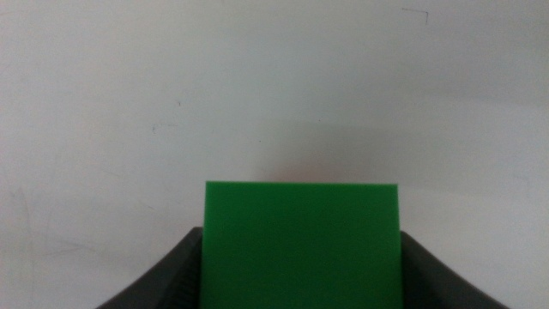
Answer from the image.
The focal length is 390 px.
(1) please estimate depth for the green cube at <302, 240>
Solution: 9.4 cm
(2) Let me check the distance from the green cube at <302, 240> to pixel <471, 199>.
Solution: 14.8 cm
(3) What's the camera depth reading for pixel <104, 281>?
Solution: 20.5 cm
(4) camera distance: pixel <230, 56> less than pixel <391, 237>? True or false?
Solution: false
(5) Calculate the distance from pixel <230, 56> to pixel <289, 36>.
Solution: 3.5 cm
(6) How far is pixel <197, 273> to pixel <391, 237>?
Solution: 5.1 cm
(7) Find the depth of pixel <120, 196>.
Solution: 21.1 cm
